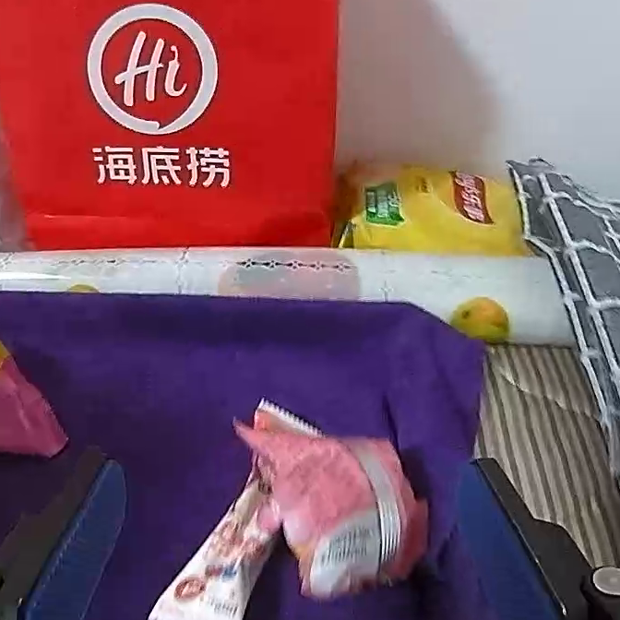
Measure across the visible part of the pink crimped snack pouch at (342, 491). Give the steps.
Physical size ≈ 5.0 cm
Edge pixels: (281, 516), (401, 467)
Size in the image = √((401 - 281)² + (516 - 467)²) = 130 px
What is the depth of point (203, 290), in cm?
33.2
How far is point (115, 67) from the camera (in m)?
0.311
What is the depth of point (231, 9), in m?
0.283
